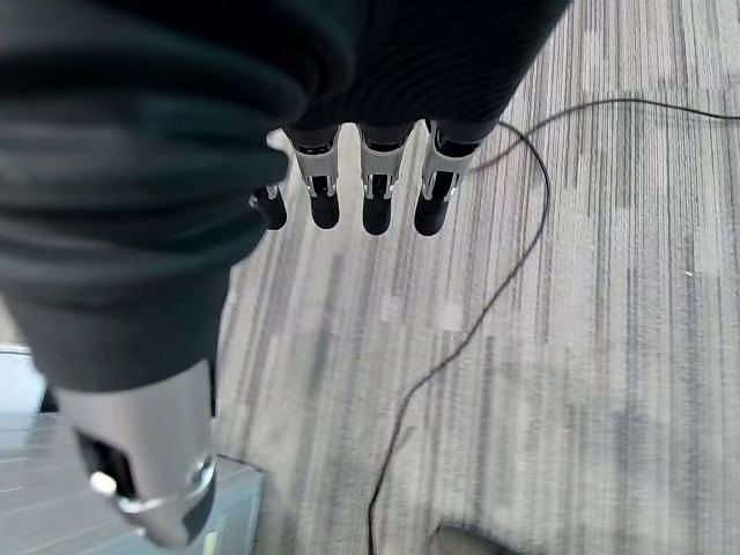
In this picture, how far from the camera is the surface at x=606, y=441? It's 51.9cm away.
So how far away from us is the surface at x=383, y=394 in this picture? Looks like 60.1cm.
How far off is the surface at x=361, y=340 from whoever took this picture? Roughly 63.2cm.
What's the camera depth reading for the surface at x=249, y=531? I'd estimate 57.0cm.
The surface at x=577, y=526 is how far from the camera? The depth is 50.1cm.
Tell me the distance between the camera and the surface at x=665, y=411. Its depth is about 51.2cm.
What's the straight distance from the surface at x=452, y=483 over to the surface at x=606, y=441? I'd say 22.5cm.
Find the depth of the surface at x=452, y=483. Maybe 54.6cm.
